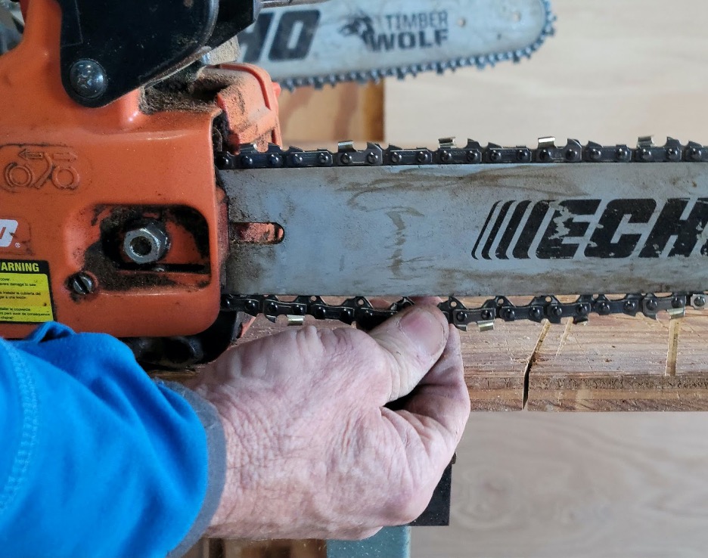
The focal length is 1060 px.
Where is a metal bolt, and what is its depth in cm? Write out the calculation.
Position in the image: (146, 243)
Edges: (124, 252), (166, 234)
Span in the image = √((166 − 124)² + (252 − 234)²) = 46 px
Actual span ≈ 1.8 cm
Depth = focal length × actual span ÷ span in the image = 1060 × 1.8 ÷ 46 = 41.5 cm
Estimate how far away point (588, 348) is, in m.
0.470
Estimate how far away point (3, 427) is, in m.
0.302
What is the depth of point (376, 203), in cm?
41.0
